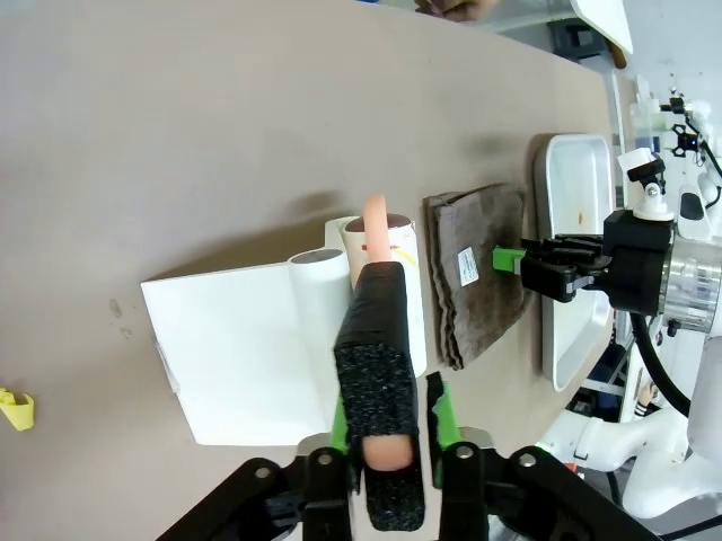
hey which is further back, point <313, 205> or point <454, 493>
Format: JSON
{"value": "point <313, 205>"}

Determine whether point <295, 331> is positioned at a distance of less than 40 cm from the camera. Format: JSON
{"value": true}

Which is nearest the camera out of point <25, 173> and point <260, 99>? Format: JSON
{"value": "point <25, 173>"}

